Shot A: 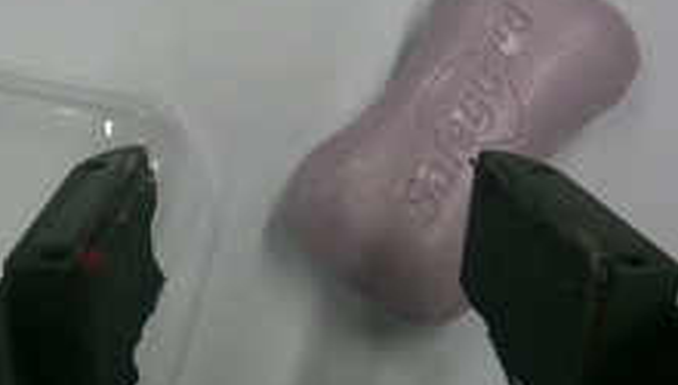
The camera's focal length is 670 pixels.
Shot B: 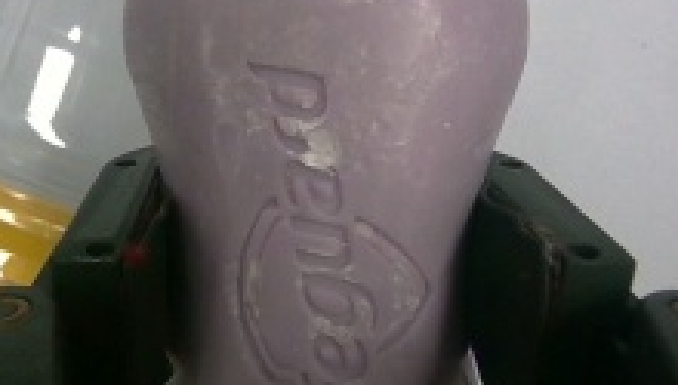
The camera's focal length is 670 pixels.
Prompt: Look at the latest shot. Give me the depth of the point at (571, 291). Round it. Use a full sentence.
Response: As far as I can tell, the point at (571, 291) is 3 inches from the camera.

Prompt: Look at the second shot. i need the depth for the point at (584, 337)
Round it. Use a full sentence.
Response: The point at (584, 337) is at a depth of 3 inches.

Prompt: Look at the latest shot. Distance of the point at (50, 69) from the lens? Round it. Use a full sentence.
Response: The range from the camera to the point at (50, 69) is 7 inches.

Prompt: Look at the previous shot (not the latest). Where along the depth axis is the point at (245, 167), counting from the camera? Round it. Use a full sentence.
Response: As far as I can tell, the point at (245, 167) is 7 inches from the camera.

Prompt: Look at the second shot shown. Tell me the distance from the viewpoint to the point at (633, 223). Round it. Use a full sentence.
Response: The distance between the camera and the point at (633, 223) comes out to 8 inches.

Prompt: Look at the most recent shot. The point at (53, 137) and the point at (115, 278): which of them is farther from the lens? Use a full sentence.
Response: Out of the point at (53, 137) and the point at (115, 278), the one further from the camera is the point at (53, 137).

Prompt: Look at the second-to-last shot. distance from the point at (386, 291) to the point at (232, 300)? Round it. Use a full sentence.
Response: The distance separating the point at (386, 291) and the point at (232, 300) is roughly 2 inches.

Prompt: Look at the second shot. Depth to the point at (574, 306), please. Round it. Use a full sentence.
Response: In camera coordinates, the point at (574, 306) has a depth of 3 inches.

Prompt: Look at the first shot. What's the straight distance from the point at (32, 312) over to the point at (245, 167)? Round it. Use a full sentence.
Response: The real-world distance between the point at (32, 312) and the point at (245, 167) is approximately 5 inches.

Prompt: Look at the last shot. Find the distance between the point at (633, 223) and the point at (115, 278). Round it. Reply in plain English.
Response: Straight-line distance, the point at (633, 223) to the point at (115, 278): 6 inches.

